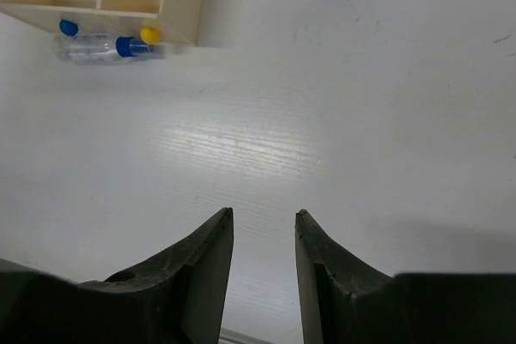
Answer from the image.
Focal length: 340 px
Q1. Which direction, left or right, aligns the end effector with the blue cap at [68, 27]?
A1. left

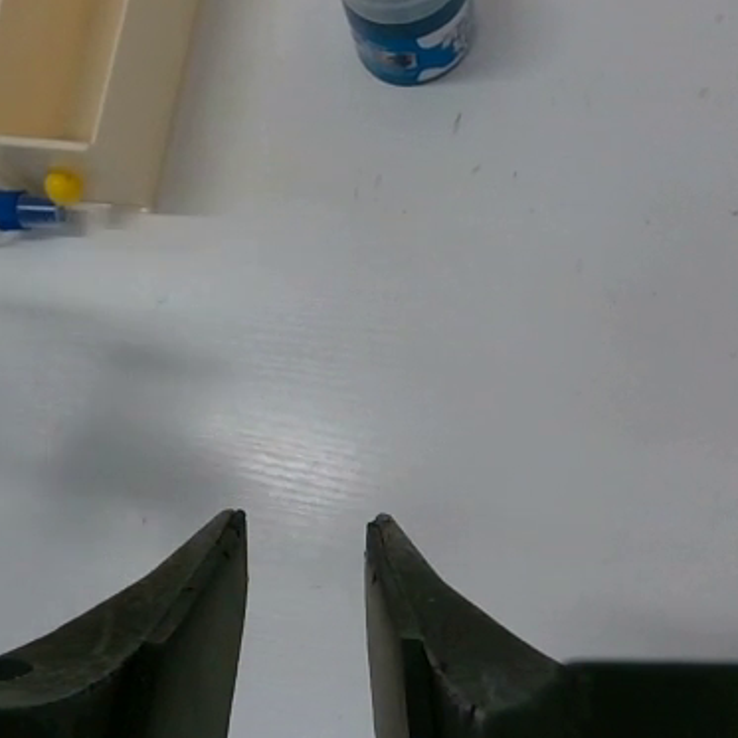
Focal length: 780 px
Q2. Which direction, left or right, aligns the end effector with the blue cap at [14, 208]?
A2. left

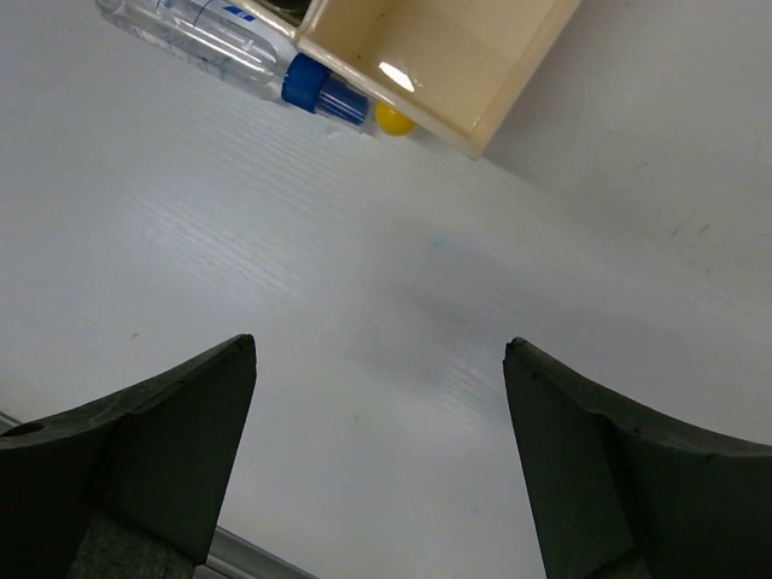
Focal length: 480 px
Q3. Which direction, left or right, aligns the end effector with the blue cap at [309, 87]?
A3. left

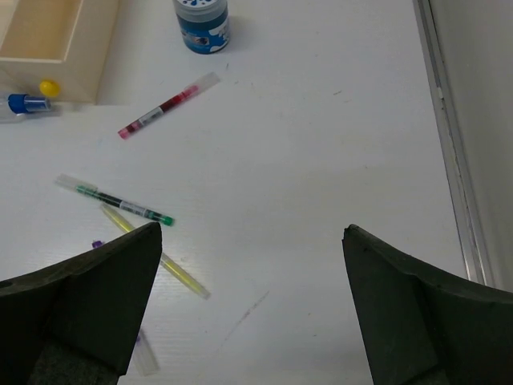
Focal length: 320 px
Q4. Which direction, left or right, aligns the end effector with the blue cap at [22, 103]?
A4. left

